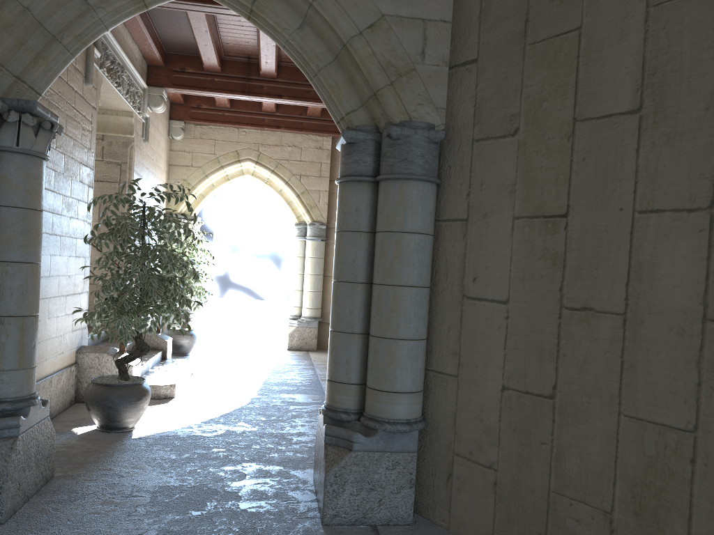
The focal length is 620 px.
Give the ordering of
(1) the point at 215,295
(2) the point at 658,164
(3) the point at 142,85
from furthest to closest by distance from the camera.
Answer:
(1) the point at 215,295, (3) the point at 142,85, (2) the point at 658,164

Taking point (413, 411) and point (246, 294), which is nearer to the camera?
point (413, 411)

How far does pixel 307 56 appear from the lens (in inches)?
109

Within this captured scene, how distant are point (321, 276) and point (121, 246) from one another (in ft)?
15.5

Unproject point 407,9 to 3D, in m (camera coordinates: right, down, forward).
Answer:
(0.22, -1.23, 2.65)

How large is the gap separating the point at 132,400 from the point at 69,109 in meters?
2.02

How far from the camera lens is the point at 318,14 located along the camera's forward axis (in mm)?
2661

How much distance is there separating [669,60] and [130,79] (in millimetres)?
4960

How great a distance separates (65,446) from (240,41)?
4.30 m

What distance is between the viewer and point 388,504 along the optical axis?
270cm

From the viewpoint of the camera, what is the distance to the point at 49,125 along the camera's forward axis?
2.66 m

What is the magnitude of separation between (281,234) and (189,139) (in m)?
2.51

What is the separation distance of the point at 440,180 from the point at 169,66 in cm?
484

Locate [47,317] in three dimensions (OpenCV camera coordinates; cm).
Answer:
(-199, 14, 397)

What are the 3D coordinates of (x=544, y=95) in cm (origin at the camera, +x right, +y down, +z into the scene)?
(72, -77, 236)

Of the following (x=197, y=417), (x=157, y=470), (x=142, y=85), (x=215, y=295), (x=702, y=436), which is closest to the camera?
(x=702, y=436)

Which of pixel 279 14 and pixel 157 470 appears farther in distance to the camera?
pixel 157 470

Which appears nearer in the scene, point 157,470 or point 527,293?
point 527,293

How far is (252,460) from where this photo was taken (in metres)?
3.52

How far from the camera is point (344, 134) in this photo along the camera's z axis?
276cm

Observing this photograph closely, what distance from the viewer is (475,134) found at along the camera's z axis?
263 centimetres

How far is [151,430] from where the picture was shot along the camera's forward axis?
3997 mm

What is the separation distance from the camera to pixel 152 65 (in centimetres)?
648
